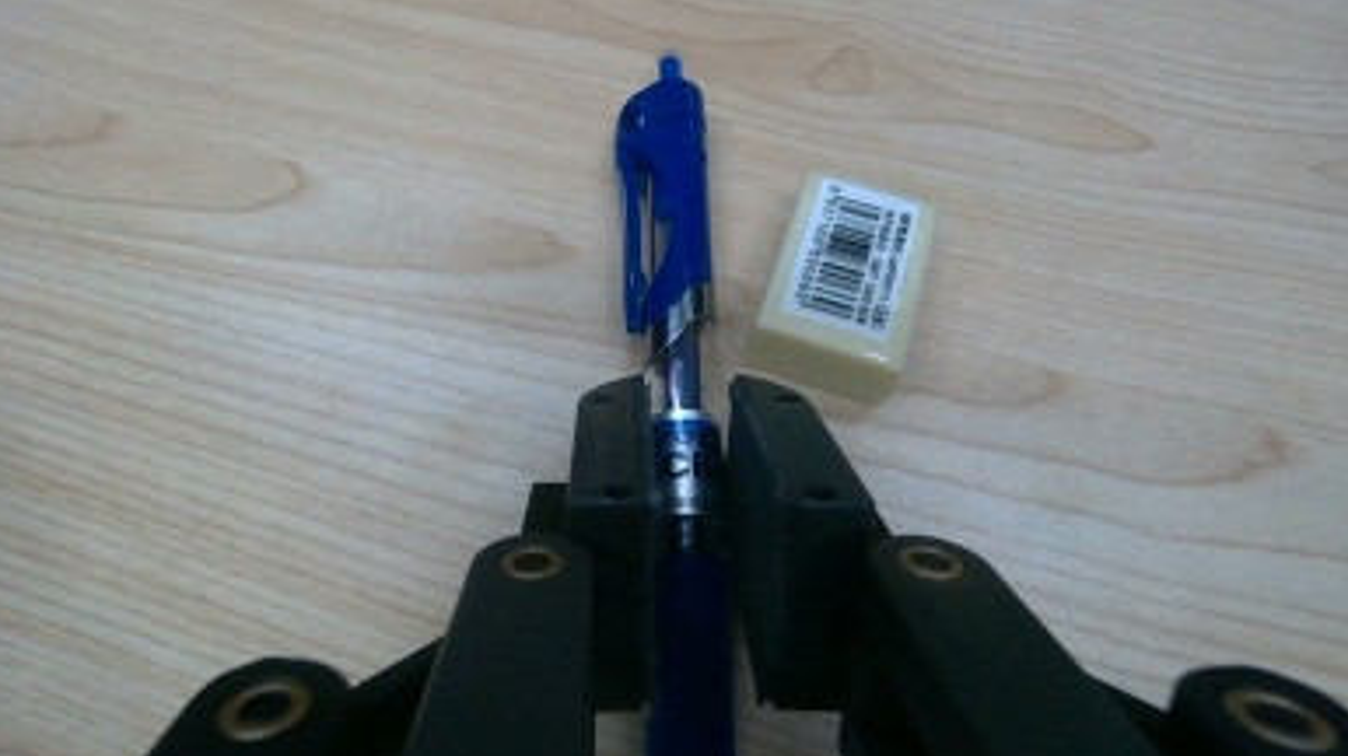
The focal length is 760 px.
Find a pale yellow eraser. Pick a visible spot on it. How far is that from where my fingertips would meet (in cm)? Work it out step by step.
Where the fingertips would meet: pixel (671, 456), depth ≈ 11.2 cm
Pale yellow eraser: pixel (831, 334), depth ≈ 11.0 cm
Forward = object depth - fingertip depth = 11.0 - 11.2 = -0.2 cm
Right of the fingertips ≈ 2.3 cm
Down from the fingertips ≈ -1.8 cm
Distance = √(forward² + right² + down²) = √((-0.2)² + 2.3² + (-1.8)²) = 2.9 cm
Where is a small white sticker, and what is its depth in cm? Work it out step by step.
Position in the image: (845, 278)
Opposite edges: (803, 243), (904, 273)
Span in pixels = √((904 - 803)² + (273 - 243)²) = 105 px
Physical span ≈ 1.6 cm
Distance = focal length · physical span / span in pixels = 760 · 1.6 / 105 = 11.6 cm
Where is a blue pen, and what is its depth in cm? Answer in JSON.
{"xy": [659, 124], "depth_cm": 12.1}
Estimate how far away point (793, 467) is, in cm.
7.9
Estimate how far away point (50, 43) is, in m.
0.154
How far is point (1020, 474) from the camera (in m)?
0.114
